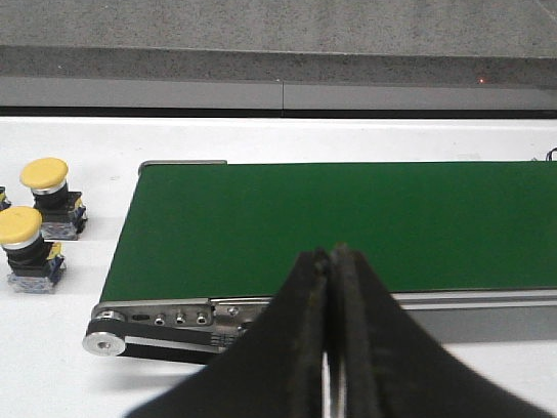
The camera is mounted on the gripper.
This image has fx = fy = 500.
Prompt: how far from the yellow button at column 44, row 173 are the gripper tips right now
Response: 16 inches.

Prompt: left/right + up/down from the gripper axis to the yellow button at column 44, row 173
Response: Left 9 inches, then down 3 inches.

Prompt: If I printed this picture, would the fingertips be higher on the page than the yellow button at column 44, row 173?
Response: No.

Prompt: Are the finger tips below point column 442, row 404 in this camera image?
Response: No.

